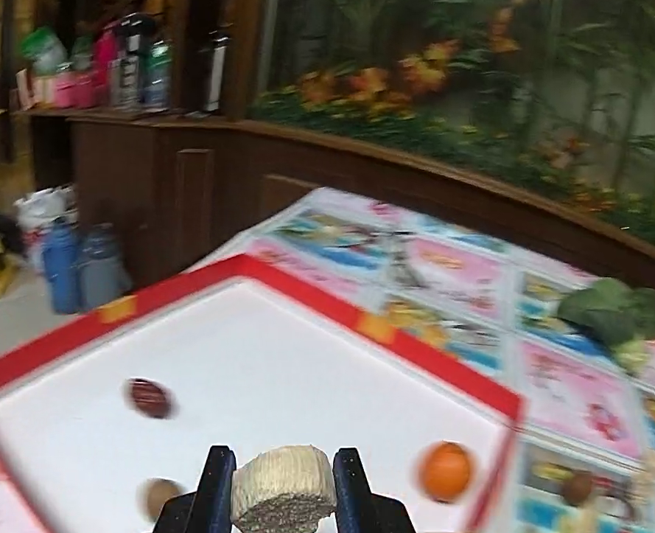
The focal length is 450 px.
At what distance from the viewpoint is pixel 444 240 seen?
0.56m

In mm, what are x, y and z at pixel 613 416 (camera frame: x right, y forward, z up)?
(254, 325, -117)

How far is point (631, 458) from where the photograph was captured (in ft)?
0.92

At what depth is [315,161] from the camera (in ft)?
4.39

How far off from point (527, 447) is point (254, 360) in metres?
0.20

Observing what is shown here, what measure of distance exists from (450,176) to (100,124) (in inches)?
43.95

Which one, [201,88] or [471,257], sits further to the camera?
[201,88]

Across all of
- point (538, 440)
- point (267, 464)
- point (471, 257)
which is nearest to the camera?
point (267, 464)

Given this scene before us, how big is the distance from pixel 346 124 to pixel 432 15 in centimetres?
43.2

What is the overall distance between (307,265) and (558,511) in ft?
1.05

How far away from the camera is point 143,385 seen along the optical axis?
8.92 inches

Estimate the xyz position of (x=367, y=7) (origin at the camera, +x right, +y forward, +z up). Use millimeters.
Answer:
(133, 1200, 780)

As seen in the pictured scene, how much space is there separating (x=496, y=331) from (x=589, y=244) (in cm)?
93.5

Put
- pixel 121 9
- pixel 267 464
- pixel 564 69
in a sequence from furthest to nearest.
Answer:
1. pixel 121 9
2. pixel 564 69
3. pixel 267 464

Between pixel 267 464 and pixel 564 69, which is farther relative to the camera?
pixel 564 69

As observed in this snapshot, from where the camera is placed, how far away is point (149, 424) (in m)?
0.22

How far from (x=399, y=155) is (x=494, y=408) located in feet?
3.43

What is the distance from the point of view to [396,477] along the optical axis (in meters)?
0.23

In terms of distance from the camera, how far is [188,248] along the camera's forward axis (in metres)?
1.51

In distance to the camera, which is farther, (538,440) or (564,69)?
(564,69)

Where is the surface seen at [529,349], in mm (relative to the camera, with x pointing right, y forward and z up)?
(193, 398, -72)

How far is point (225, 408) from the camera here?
0.25 metres

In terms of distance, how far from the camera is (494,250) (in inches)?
21.97
